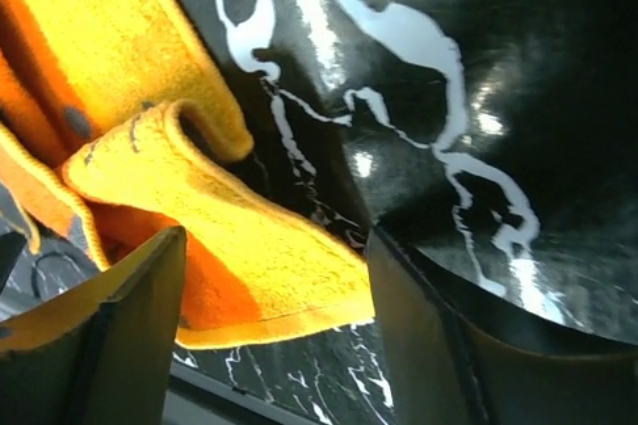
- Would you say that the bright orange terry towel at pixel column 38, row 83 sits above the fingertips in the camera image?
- yes
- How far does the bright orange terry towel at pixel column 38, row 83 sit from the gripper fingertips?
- 0.13 m
